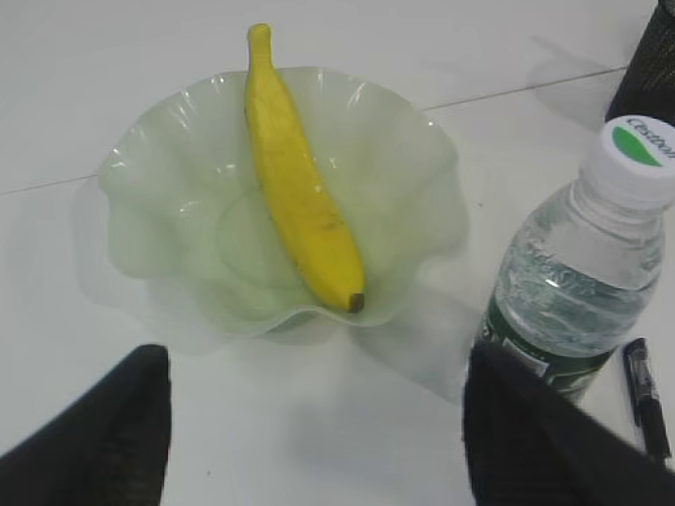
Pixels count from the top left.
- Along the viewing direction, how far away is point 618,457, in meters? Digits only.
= 0.083
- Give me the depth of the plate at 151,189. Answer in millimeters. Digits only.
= 396
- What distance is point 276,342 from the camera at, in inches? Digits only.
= 14.5
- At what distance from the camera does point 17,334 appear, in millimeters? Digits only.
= 365
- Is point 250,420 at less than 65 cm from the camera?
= Yes.
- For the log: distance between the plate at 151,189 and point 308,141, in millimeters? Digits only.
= 112
